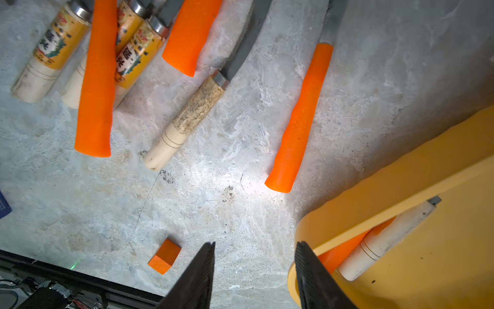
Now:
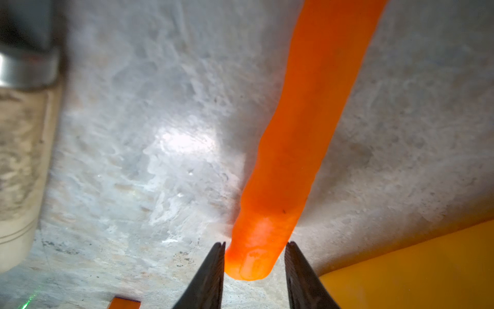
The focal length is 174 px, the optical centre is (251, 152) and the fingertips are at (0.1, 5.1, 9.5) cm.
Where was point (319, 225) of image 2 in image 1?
[304, 169]
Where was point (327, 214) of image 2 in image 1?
[307, 160]
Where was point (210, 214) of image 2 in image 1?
[252, 156]
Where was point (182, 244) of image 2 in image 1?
[232, 179]
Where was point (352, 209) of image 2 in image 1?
[318, 158]
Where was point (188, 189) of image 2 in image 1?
[247, 139]
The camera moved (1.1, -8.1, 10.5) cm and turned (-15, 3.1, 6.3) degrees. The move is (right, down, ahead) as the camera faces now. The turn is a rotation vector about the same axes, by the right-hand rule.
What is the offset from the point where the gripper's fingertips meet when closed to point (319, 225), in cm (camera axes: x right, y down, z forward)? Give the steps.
Same point in image 1: (304, 169)
Lens distortion: small
With the camera's turn undone = (304, 169) rotated by (15, -3.1, -6.3) degrees = (293, 118)
Disparity in y = 118 − 225 = -107 px
Pixels from centre = 118 − 152 = -34 px
Depth = (focal length × move down − pixels from centre × move ahead) ÷ disparity = (174 × (-8.1) − (-34) × 10.5) ÷ (-107) = (-1409.4 − (-357)) ÷ (-107) = -1052.4 ÷ (-107) = 9.8 cm
Right of the camera ≈ 3.9 cm
Down from the camera ≈ 3.9 cm
Offset = (right, down, depth) − fingertips = (3.9, 3.9, 9.8) − (0.1, 5.1, 9.5) = (3.8, -1.2, 0.3) cm
Would the fingertips close on that exact spot? maybe
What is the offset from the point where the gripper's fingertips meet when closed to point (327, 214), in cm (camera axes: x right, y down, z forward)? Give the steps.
Same point in image 1: (307, 160)
Lens distortion: small
With the camera's turn undone = (307, 160) rotated by (15, -3.1, -6.3) degrees = (296, 108)
Disparity in y = 108 − 214 = -106 px
Pixels from centre = 108 − 152 = -44 px
Depth = (focal length × move down − pixels from centre × move ahead) ÷ disparity = (174 × (-8.1) − (-44) × 10.5) ÷ (-106) = (-1409.4 − (-462)) ÷ (-106) = -947.4 ÷ (-106) = 8.9 cm
Right of the camera ≈ 3.9 cm
Down from the camera ≈ 2.9 cm
Offset = (right, down, depth) − fingertips = (3.9, 2.9, 8.9) − (0.1, 5.1, 9.5) = (3.8, -2.2, -0.6) cm
Would the fingertips close on that exact spot? no
